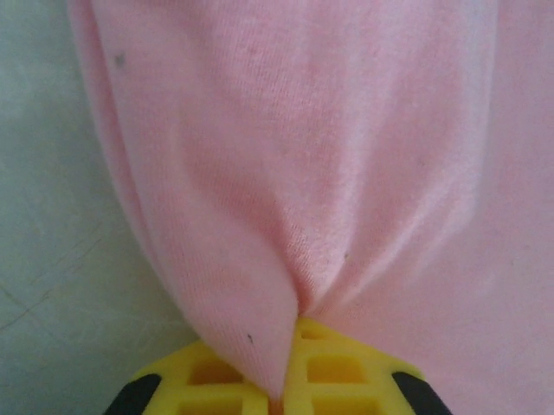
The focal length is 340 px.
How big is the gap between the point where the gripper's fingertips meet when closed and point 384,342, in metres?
0.039

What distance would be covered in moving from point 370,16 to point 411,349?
0.104 metres

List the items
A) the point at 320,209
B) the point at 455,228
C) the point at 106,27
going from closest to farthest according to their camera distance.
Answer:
the point at 106,27
the point at 320,209
the point at 455,228

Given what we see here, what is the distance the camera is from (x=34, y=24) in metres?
0.063

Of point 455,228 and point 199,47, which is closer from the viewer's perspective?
point 199,47

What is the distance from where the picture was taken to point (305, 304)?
90mm

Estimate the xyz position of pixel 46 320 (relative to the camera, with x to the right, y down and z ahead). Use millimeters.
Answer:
(-47, 23, 70)

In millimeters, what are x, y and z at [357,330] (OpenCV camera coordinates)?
(26, 37, 103)

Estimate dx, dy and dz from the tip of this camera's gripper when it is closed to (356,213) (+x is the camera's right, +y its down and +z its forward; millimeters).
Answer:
(23, -34, 2)

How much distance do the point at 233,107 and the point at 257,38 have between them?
1.7 centimetres

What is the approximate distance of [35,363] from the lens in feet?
0.231

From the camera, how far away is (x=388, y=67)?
0.096m

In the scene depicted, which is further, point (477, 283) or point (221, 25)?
point (477, 283)

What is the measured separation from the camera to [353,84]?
0.091m

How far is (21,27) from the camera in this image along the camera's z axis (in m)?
0.062

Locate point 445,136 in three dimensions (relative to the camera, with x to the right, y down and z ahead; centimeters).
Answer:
(5.4, -2.3, 10.5)

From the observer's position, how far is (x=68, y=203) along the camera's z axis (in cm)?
6.9

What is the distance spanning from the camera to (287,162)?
0.279ft

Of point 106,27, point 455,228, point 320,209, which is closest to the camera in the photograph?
point 106,27

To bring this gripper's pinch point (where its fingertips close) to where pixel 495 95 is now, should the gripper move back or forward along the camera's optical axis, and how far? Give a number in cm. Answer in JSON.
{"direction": "forward", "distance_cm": 2.3}

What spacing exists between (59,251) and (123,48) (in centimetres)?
4.4

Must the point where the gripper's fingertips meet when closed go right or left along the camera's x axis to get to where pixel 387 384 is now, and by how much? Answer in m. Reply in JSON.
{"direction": "right", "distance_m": 0.019}

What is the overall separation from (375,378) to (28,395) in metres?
0.071

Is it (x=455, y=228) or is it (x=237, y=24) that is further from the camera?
(x=455, y=228)

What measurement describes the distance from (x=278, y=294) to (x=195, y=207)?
28mm

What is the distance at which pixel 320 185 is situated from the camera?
0.088 metres

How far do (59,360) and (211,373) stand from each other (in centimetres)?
3.3
